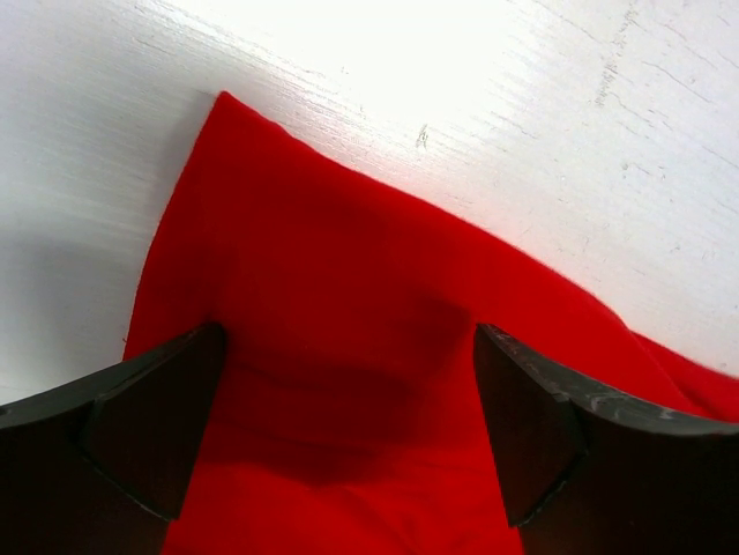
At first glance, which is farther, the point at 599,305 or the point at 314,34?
the point at 599,305

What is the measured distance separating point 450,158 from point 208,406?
0.11 m

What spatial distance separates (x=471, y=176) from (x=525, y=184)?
21 mm

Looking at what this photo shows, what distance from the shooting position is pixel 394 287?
0.15 meters

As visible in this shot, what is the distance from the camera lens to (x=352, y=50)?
0.416 ft

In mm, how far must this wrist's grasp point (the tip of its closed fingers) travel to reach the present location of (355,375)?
22

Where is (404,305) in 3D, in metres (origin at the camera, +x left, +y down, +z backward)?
(-0.015, 0.008, -0.158)

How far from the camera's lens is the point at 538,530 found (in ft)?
0.31

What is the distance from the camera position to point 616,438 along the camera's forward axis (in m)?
0.06

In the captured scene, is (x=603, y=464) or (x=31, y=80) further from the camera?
(x=31, y=80)

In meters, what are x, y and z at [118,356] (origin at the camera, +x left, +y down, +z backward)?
(0.080, 0.025, -0.149)

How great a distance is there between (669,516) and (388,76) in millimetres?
121

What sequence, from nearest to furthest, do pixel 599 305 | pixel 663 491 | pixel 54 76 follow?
pixel 663 491 < pixel 54 76 < pixel 599 305

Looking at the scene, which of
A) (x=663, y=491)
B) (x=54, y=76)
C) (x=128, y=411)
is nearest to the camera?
(x=663, y=491)

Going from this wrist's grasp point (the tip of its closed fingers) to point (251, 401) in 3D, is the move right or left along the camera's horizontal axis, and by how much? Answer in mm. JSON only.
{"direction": "left", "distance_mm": 33}

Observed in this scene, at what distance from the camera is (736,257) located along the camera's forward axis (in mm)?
193

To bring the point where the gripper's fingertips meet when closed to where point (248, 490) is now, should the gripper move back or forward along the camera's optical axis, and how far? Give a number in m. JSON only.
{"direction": "forward", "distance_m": 0.024}

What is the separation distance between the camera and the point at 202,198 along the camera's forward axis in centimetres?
13.1

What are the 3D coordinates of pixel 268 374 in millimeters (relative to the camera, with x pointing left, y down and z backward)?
(32, 32, -158)

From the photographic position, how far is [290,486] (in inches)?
6.97

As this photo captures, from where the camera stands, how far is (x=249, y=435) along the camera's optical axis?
164mm

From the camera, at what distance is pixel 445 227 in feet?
0.50

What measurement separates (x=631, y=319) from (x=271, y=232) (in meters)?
0.16

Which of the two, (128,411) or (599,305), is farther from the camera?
(599,305)

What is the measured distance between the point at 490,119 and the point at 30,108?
13.0cm

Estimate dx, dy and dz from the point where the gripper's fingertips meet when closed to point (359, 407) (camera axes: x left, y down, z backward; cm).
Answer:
(-0.5, 3.0, -1.9)

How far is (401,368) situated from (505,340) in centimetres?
5.1
